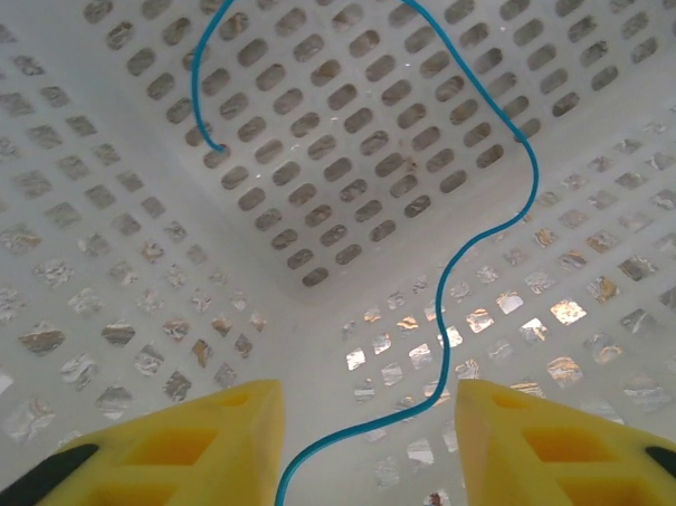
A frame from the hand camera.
The distance separating the white basket at (302, 305) from the fingertips is 86 mm.
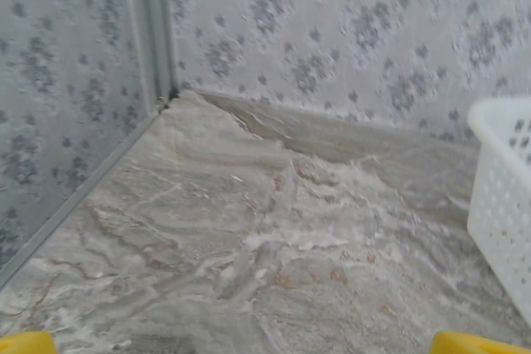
The distance separating the white basket at (503, 205) from the fingertips is 239 mm.
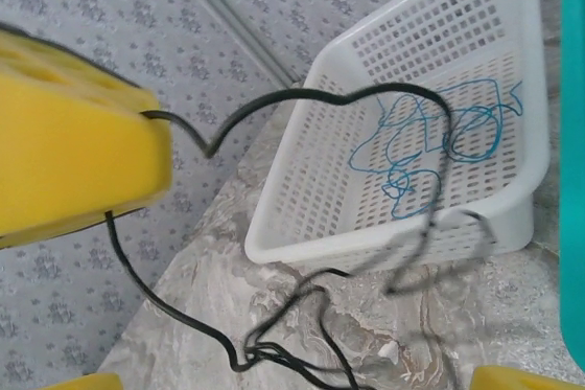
The distance separating the white basket at (301, 228) from the fingertips is 342 mm.
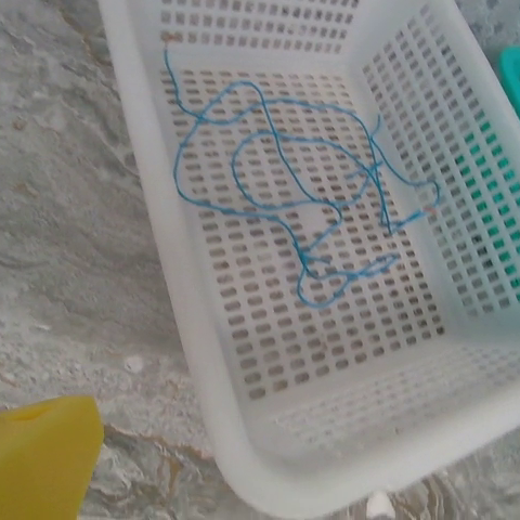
The distance separating the white basket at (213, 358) from the fingertips is 78 mm.
